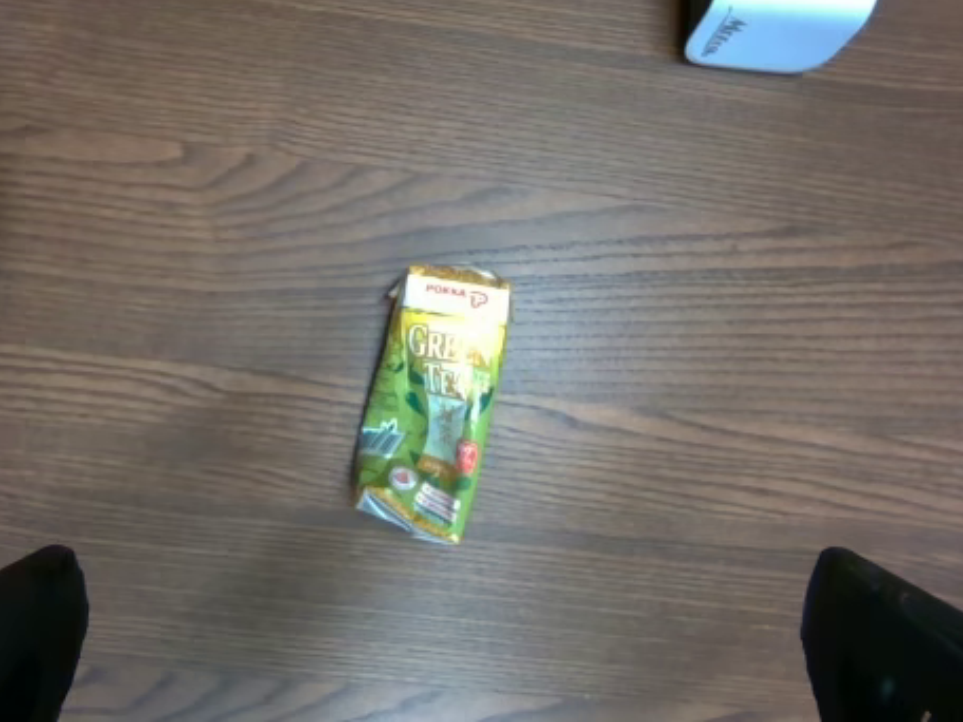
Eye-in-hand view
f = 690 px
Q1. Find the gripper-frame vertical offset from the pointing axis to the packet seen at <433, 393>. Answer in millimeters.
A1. 99 down

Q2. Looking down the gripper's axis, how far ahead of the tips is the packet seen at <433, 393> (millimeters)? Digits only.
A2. 223

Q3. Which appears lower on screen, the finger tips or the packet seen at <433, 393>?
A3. the finger tips

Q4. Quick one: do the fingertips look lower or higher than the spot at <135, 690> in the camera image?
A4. higher

